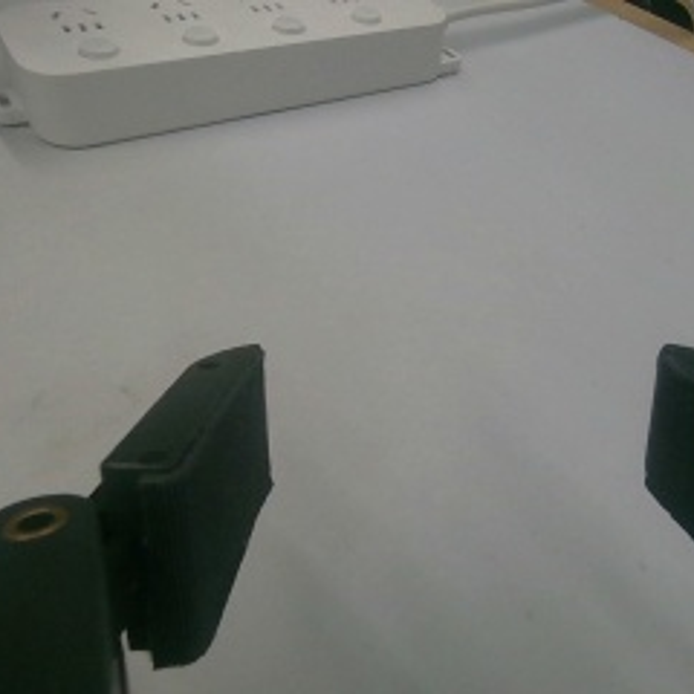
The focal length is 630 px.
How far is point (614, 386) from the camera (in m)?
0.201
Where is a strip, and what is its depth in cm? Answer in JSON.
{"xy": [212, 50], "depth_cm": 25.8}
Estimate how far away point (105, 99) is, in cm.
24.4
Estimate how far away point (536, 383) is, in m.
0.198
